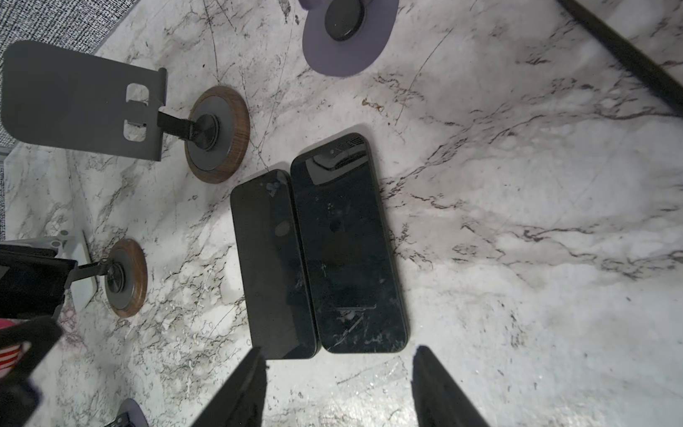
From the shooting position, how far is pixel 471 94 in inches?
6.97

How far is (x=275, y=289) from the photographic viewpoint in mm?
237

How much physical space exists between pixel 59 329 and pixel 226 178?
0.517 feet

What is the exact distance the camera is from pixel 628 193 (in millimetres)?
143

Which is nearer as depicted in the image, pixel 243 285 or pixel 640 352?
pixel 640 352

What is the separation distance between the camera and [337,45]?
0.222m

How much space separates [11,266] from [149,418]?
0.212m

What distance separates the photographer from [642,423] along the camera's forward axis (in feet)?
0.463

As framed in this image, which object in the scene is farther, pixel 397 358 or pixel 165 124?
pixel 165 124

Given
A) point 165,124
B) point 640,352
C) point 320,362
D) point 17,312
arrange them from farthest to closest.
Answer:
point 17,312 > point 165,124 > point 320,362 > point 640,352

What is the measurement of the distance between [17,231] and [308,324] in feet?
2.416

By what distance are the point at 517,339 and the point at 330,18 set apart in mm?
249

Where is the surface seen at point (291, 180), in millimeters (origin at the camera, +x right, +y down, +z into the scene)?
(-42, -26, 232)

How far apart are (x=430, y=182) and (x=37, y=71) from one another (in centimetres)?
28.7

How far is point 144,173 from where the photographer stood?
13.87 inches

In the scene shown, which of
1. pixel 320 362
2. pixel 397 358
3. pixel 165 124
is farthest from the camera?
pixel 165 124

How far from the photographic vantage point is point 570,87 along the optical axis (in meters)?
0.154

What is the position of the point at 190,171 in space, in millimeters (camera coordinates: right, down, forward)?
(-169, -44, 308)

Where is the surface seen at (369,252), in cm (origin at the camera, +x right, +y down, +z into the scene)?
(1.9, 2.5, 19.8)

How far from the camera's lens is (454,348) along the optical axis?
0.180m

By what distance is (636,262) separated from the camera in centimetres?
14.2

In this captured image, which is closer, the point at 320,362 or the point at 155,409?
the point at 320,362

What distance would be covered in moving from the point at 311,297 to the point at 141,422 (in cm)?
29.8
